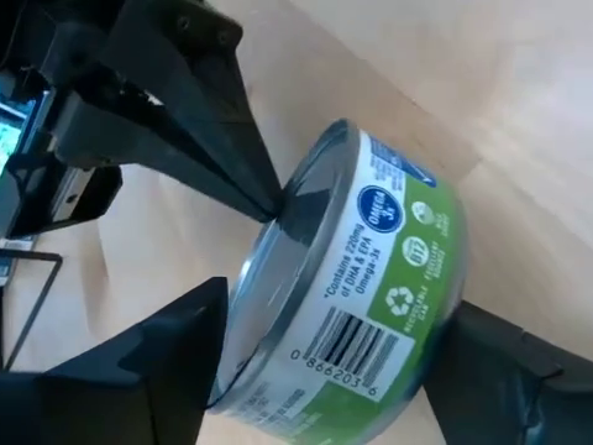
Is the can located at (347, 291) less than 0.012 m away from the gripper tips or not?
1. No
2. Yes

1. No

